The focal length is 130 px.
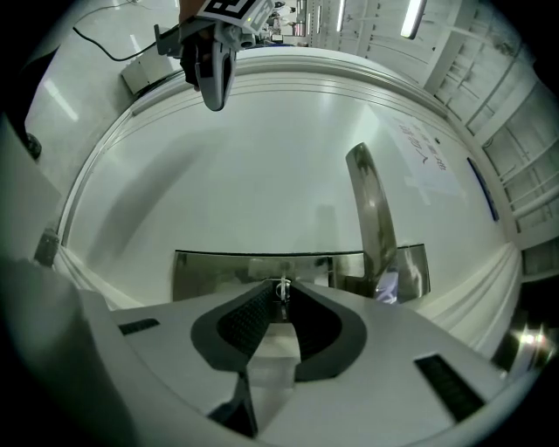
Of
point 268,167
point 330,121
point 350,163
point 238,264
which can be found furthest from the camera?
point 330,121

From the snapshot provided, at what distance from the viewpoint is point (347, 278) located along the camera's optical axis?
0.119 meters

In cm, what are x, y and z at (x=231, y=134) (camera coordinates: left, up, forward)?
(9.4, 16.4, 21.7)

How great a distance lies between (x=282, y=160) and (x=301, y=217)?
95 millimetres

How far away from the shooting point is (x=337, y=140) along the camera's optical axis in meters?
0.203

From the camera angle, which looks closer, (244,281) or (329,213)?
(244,281)

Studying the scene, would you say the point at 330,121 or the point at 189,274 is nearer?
the point at 189,274

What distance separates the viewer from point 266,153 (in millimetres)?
193

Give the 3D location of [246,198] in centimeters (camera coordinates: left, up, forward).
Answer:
(4.5, 2.8, 16.6)

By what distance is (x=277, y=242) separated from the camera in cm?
14.6

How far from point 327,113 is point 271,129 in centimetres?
14.3

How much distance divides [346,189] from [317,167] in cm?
5.2

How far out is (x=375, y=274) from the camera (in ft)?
0.240

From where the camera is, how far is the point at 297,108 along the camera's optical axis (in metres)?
0.245

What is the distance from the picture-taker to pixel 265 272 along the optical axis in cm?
12.8

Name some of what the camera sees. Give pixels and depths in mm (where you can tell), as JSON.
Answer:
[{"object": "small silver key", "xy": [282, 287]}, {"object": "long brushed-steel lock plate", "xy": [218, 267], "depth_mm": 130}]

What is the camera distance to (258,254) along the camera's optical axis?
14.1cm

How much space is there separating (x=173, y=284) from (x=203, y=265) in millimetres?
54
